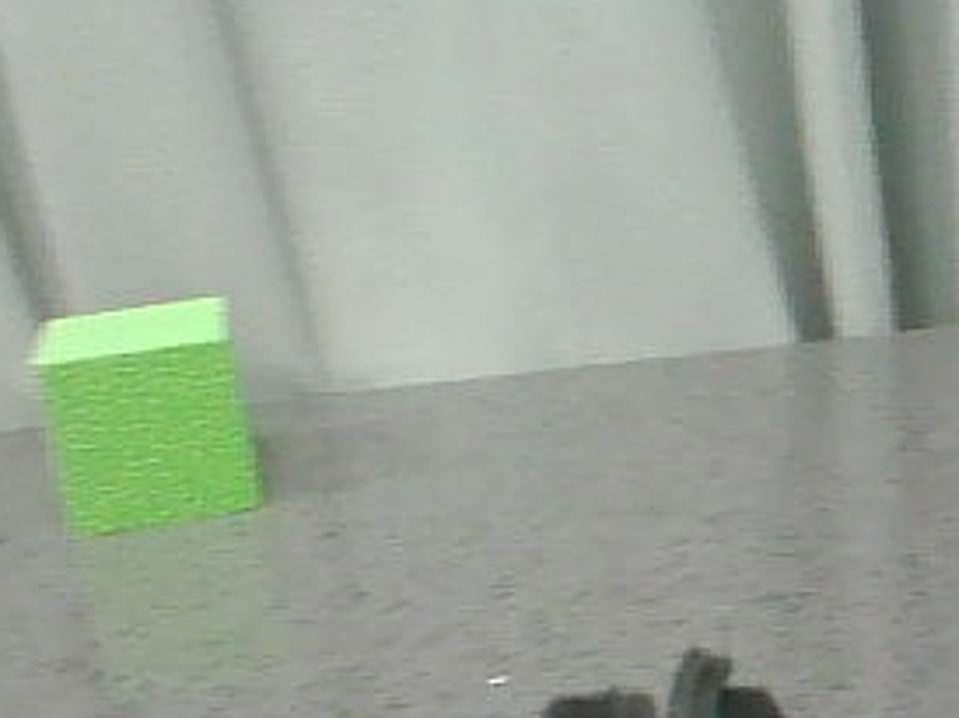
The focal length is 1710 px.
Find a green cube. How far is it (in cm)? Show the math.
Position in the image: (138, 380)
Opposite edges: (123, 308), (166, 521)
Size in pixels = sqrt((166 - 123)^2 + (521 - 308)^2) = 217 px
Real size: about 7.5 cm
Depth = focal length * real size / size in pixels = 1710 * 7.5 / 217 = 59.1 cm
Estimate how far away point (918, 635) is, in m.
0.44
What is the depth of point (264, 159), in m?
0.68
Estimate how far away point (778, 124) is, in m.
0.71
